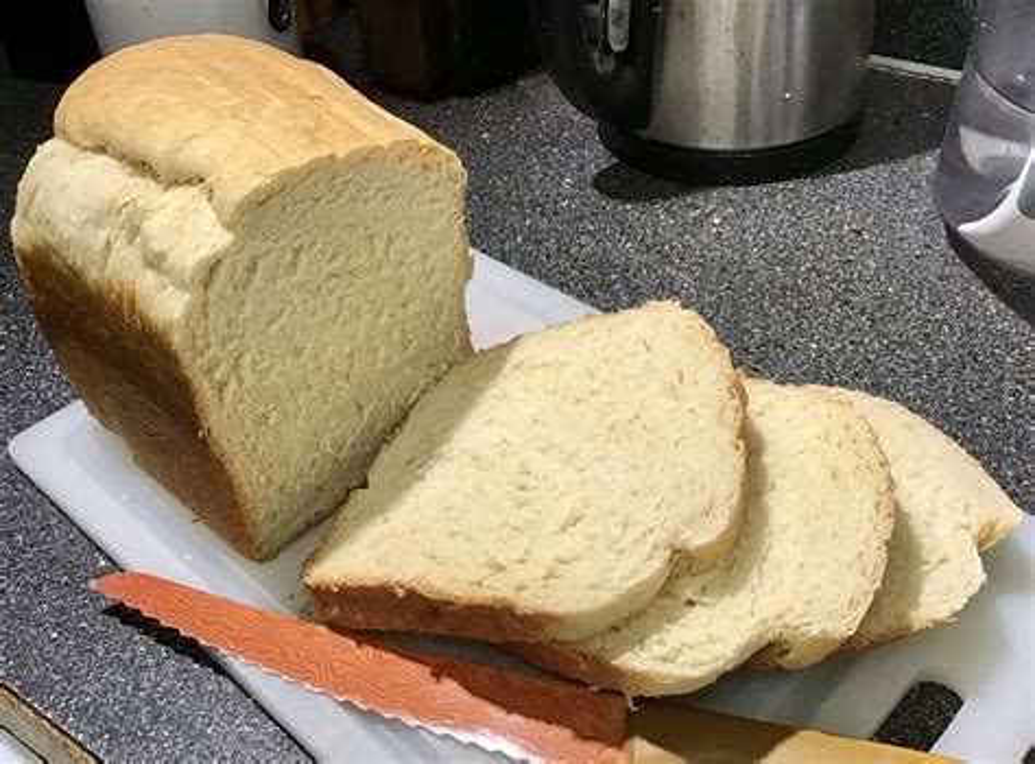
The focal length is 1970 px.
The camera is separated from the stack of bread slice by 24.7 in.
